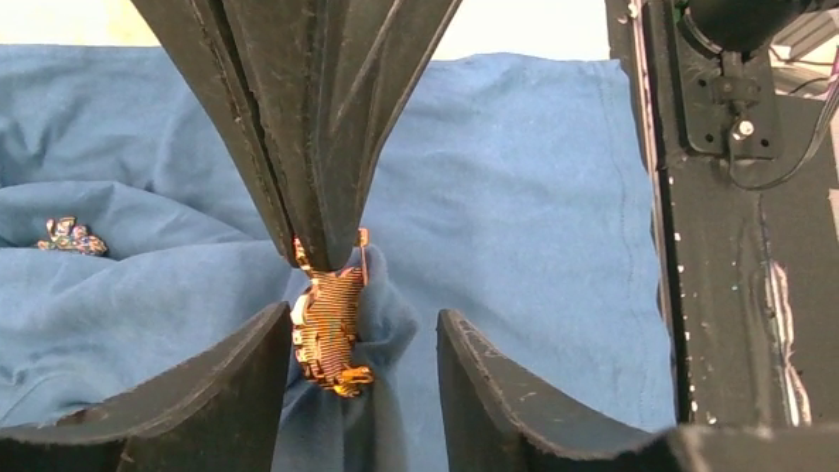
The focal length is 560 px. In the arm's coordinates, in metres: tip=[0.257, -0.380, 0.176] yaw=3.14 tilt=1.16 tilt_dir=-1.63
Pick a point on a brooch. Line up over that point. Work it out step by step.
Brooch: pixel (324, 314)
Where the gripper would land: (362, 320)
Offset right in the picture ≈ -0.010 m
Offset up in the picture ≈ -0.002 m
Picture right, in the arm's axes = (cos(yaw), sin(yaw)) = (cos(3.14), sin(3.14)) = (-1.000, 0.002)
Picture up, in the arm's axes = (-sin(yaw), cos(yaw)) = (-0.002, -1.000)
Move = offset right × picture right + offset up × picture up = -0.010 × (-1.000, 0.002) + (-0.002) × (-0.002, -1.000) = (0.010, 0.002) m
New position = tip + move = (0.257, -0.380) + (0.010, 0.002) = (0.267, -0.378) m
Distance to move = √(0.010² + 0.002²) = 0.010 m
Already lined up (within 0.02 m)? 0.010 < 0.02, so yes
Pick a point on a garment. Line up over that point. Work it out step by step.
Garment: pixel (507, 215)
Where the gripper would land: (362, 320)
Offset right in the picture ≈ 0.095 m
Offset up in the picture ≈ 0.088 m
Picture right, in the arm's axes = (cos(yaw), sin(yaw)) = (cos(3.14), sin(3.14)) = (-1.000, 0.002)
Picture up, in the arm's axes = (-sin(yaw), cos(yaw)) = (-0.002, -1.000)
Move = offset right × picture right + offset up × picture up = 0.095 × (-1.000, 0.002) + 0.088 × (-0.002, -1.000) = (-0.095, -0.088) m
New position = tip + move = (0.257, -0.380) + (-0.095, -0.088) = (0.162, -0.468) m
Distance to move = √((-0.095)² + (-0.088)²) = 0.129 m
Already lined up (within 0.02 m)? 0.129 ≥ 0.02, so no
